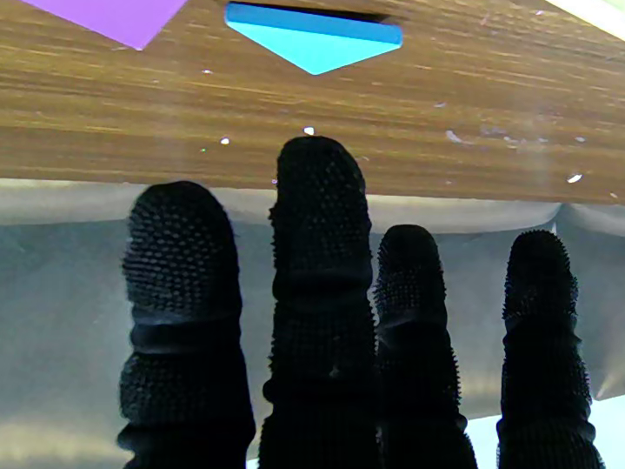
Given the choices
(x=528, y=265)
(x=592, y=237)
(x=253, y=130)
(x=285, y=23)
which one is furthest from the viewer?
(x=592, y=237)

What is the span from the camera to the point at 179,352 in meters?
0.11

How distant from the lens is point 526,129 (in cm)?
27.8

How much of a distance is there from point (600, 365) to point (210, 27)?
500 mm

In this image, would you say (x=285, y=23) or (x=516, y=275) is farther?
(x=285, y=23)

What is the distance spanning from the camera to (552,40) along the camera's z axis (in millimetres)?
194

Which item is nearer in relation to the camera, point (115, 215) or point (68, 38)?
point (68, 38)

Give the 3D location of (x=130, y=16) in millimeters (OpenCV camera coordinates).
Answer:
(-63, -77, 183)

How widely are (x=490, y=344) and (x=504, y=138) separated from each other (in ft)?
0.77

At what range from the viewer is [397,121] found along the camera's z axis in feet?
0.88

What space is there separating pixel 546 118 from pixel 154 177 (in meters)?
0.26

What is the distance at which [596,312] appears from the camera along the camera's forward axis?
484 millimetres

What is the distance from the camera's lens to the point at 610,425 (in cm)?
46.3

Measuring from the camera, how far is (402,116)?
0.26m

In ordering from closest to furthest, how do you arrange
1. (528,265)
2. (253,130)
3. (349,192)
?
(349,192) → (528,265) → (253,130)

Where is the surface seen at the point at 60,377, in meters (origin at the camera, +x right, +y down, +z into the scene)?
(-0.185, 0.107, 0.383)

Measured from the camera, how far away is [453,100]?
24.5 centimetres

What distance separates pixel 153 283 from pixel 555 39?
7.49 inches

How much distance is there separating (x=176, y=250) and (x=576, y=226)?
51.4 cm

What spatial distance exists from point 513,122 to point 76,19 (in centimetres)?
21.9

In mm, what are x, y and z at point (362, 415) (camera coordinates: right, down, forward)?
(10, 37, 97)

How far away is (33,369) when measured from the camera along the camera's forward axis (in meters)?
0.38

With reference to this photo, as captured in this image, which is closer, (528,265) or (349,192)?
(349,192)
